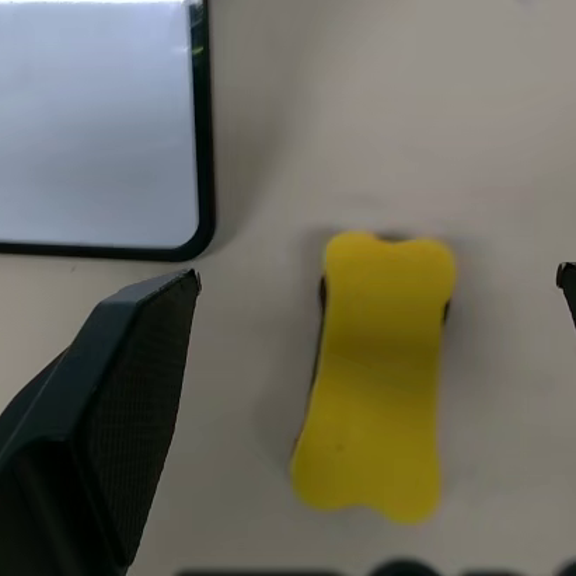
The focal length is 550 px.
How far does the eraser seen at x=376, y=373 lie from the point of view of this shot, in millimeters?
About 141 millimeters
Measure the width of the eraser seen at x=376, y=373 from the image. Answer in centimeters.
About 3.1 centimeters
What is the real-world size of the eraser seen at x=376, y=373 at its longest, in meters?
About 0.068 meters
